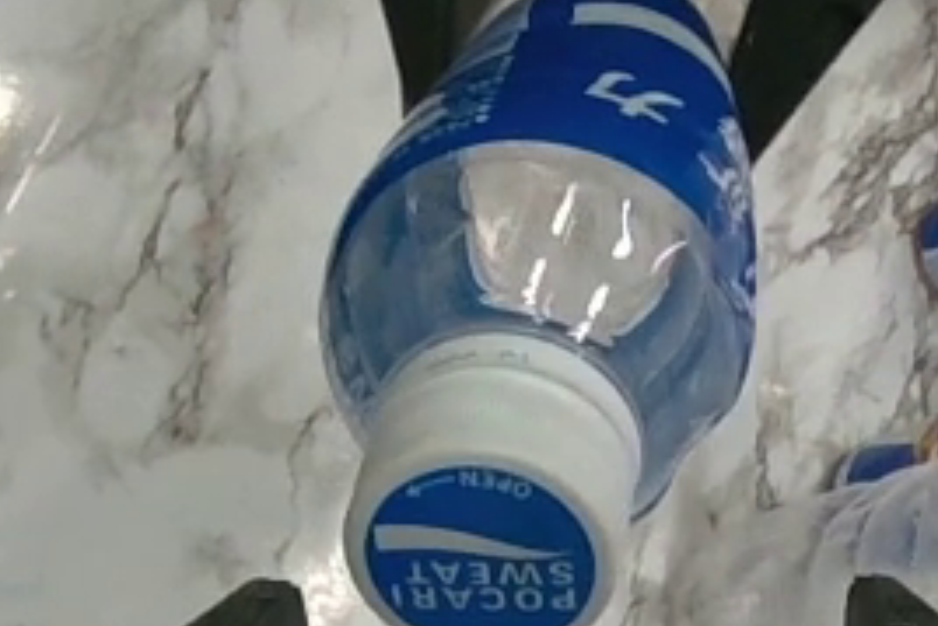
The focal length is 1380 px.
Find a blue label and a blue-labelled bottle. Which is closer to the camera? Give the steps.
Blue label: at (481, 557), depth ≈ 13.9 cm
Blue-labelled bottle: at (540, 267), depth ≈ 15.9 cm
Comparison: 13.9 < 15.9
Closer to the camera: blue label
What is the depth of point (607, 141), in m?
0.168
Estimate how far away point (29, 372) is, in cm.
40.9
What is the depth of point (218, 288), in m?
0.436
